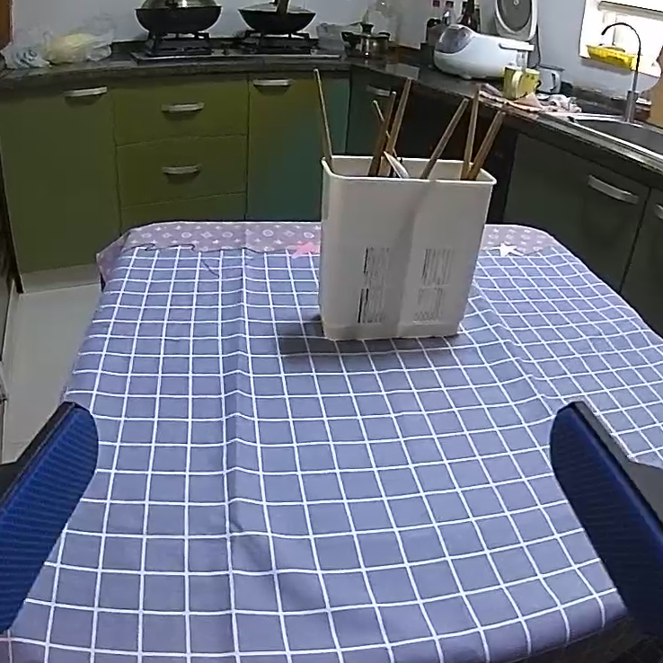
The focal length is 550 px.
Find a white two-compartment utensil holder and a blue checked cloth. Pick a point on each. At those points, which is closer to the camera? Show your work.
White two-compartment utensil holder: pixel (399, 241), depth ≈ 46.5 cm
Blue checked cloth: pixel (304, 529), depth ≈ 31.5 cm
Comparison: 31.5 < 46.5
Closer: blue checked cloth
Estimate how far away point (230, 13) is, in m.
2.22
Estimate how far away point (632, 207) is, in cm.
98.1
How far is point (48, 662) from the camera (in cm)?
20.5
